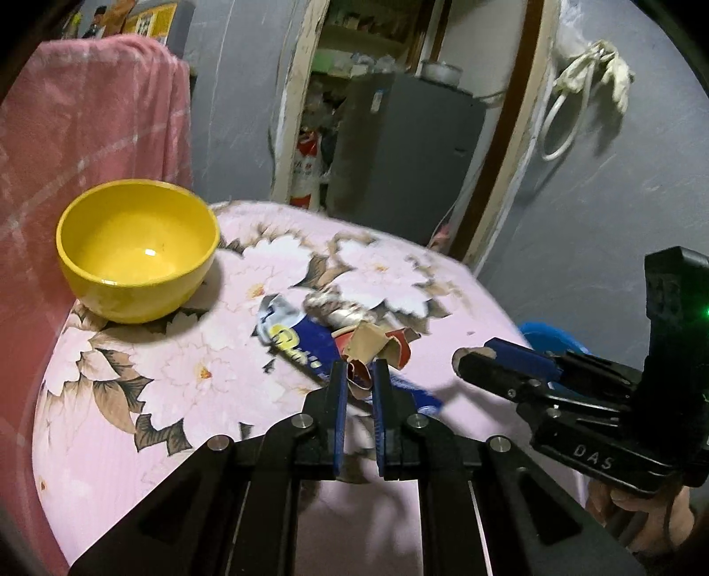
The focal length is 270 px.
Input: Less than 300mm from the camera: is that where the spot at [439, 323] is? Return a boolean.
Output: true
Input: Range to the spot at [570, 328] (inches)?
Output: 26in
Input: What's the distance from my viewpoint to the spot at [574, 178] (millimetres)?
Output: 594mm
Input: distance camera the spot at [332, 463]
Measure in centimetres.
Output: 6cm
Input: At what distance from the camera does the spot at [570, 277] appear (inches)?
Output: 26in
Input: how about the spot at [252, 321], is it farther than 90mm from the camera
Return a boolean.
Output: true
